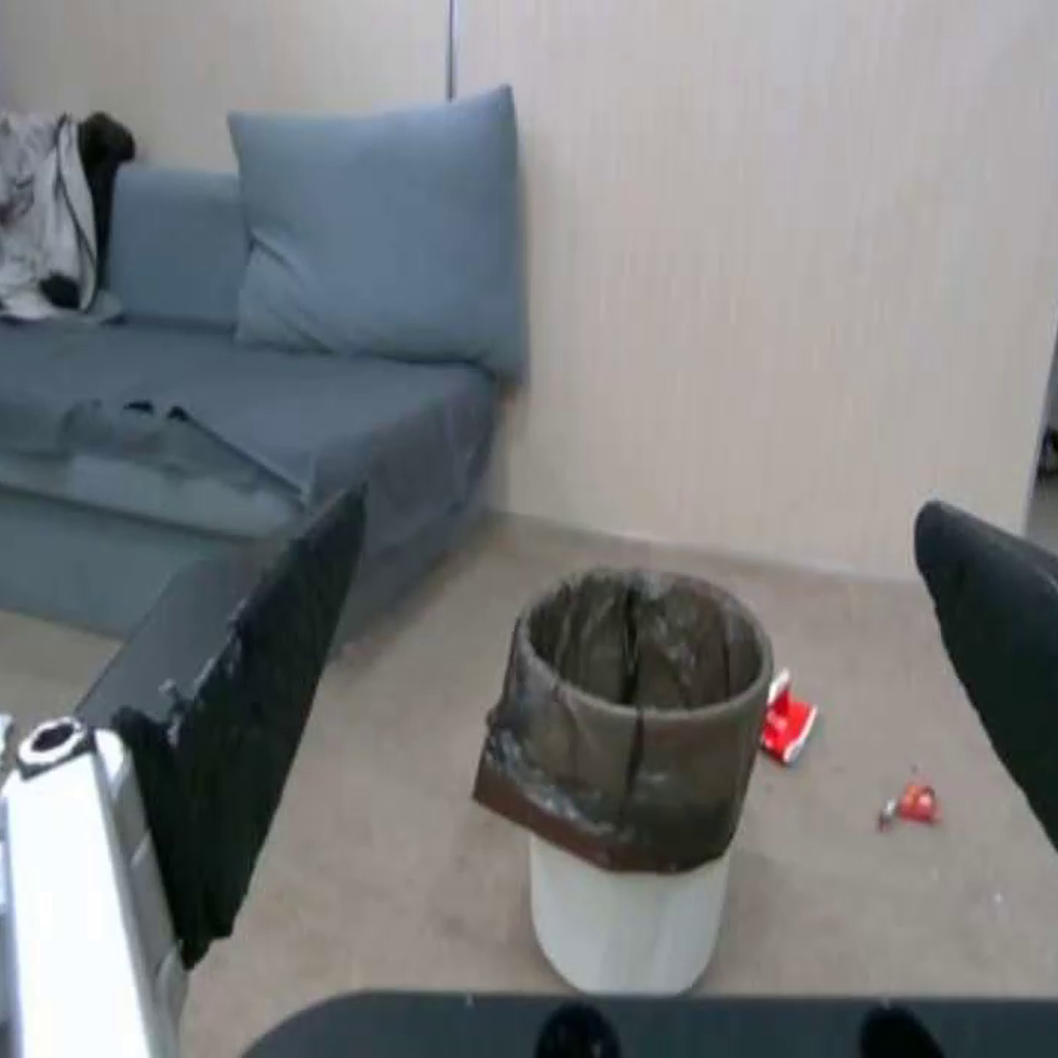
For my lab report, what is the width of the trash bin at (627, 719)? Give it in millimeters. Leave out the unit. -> 237
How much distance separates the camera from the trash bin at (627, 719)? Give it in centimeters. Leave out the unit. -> 58.5
